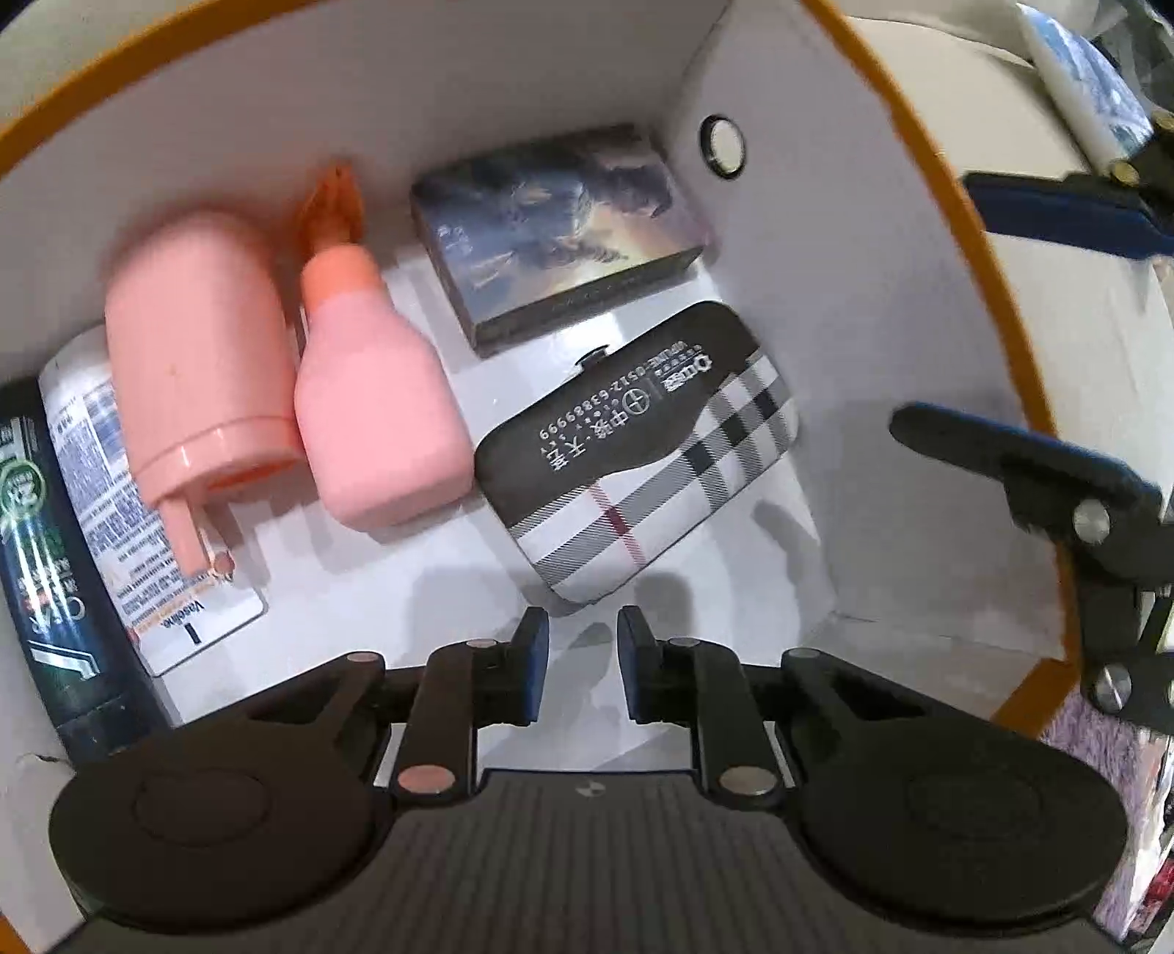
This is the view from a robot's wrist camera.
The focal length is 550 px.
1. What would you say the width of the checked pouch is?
5.6 cm
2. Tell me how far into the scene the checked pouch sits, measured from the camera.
15.1 cm
